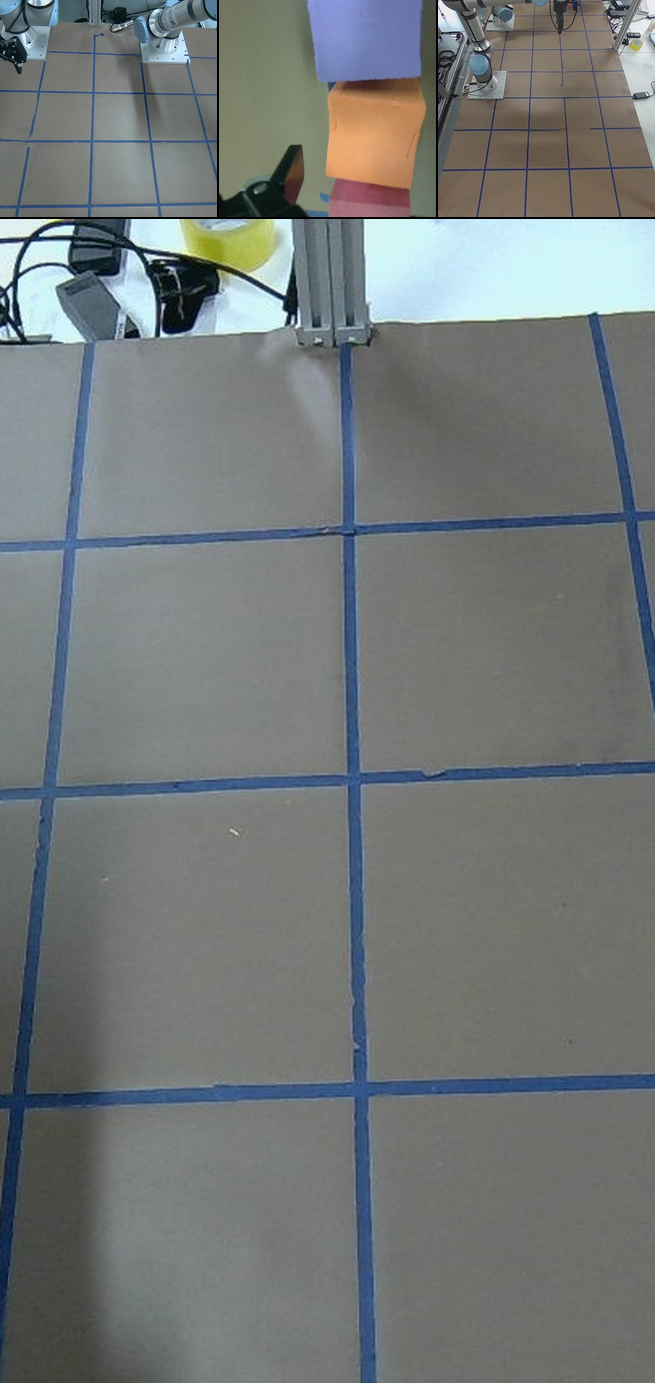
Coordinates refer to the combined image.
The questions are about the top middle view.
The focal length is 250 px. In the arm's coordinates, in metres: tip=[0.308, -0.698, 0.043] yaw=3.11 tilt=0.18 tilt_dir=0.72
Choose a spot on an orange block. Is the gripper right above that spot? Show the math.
Orange block: at (374, 132)
Where the gripper would land: (377, 148)
Offset right in the picture ~ -0.002 m
Offset up in the picture ~ 0.011 m
Picture right, in the arm's axes = (cos(yaw), sin(yaw)) = (cos(3.11), sin(3.11)) = (-1.000, 0.032)
Picture up, in the arm's axes = (-sin(yaw), cos(yaw)) = (-0.032, -1.000)
Move = offset right * picture right + offset up * picture up = -0.002 * (-1.000, 0.032) + 0.011 * (-0.032, -1.000) = (0.002, -0.011) m
New position = tip + move = (0.308, -0.698) + (0.002, -0.011) = (0.310, -0.709) m
Length of the move = sqrt(0.002**2 + (-0.011)**2) = 0.011 m
Lined up (within 0.02 m)? 0.011 < 0.02, so yes
